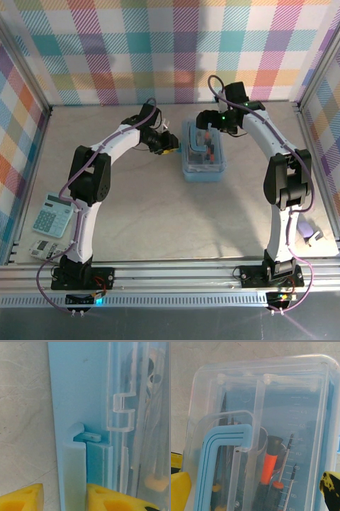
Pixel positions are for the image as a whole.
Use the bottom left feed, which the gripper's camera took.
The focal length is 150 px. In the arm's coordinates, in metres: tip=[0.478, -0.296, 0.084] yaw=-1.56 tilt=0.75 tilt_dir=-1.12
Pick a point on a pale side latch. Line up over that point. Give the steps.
Pale side latch: pixel (74, 484)
Where the gripper would land: (63, 491)
Gap right in the picture ~ -0.003 m
Gap up in the picture ~ 0.011 m
Picture right, in the arm's axes = (cos(yaw), sin(yaw)) = (cos(-1.56), sin(-1.56)) = (0.011, -1.000)
Picture up, in the arm's axes = (-sin(yaw), cos(yaw)) = (1.000, 0.011)
Move = gap right * picture right + gap up * picture up = -0.003 * (0.011, -1.000) + 0.011 * (1.000, 0.011) = (0.011, 0.003) m
New position = tip + move = (0.478, -0.296) + (0.011, 0.003) = (0.489, -0.293) m
Length of the move = sqrt(0.011**2 + 0.003**2) = 0.011 m
Lined up before moving (within 0.02 m)? 0.011 < 0.02, so yes
